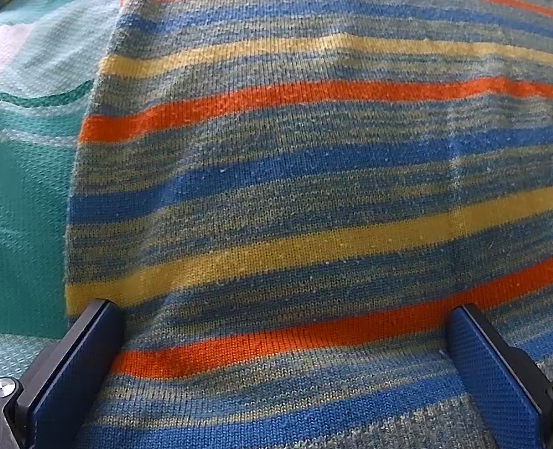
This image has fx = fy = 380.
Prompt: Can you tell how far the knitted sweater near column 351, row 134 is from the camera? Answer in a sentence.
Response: Measured from the camera, the knitted sweater near column 351, row 134 is 11.3 cm away.

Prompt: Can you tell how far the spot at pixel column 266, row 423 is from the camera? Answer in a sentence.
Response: Measured from the camera, the spot at pixel column 266, row 423 is 8.4 cm away.

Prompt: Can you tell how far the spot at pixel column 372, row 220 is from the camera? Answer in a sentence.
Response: Measured from the camera, the spot at pixel column 372, row 220 is 10.7 cm away.

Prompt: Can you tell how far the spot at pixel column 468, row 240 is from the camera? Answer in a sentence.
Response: Measured from the camera, the spot at pixel column 468, row 240 is 10.7 cm away.

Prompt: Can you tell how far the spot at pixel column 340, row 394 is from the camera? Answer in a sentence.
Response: Measured from the camera, the spot at pixel column 340, row 394 is 8.9 cm away.

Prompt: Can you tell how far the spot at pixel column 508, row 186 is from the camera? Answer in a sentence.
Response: Measured from the camera, the spot at pixel column 508, row 186 is 11.0 cm away.

